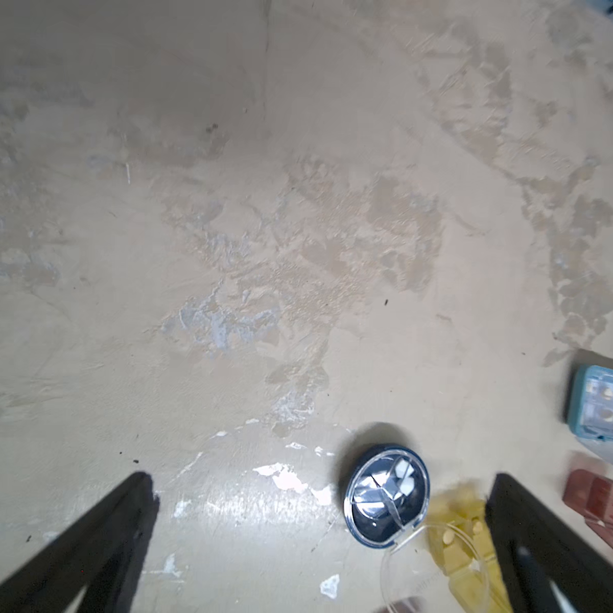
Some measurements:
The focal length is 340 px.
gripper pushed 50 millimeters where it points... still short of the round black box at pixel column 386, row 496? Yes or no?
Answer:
yes
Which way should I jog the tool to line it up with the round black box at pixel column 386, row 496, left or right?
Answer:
right
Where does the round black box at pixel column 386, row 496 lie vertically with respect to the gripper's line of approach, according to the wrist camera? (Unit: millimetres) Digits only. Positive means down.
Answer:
160
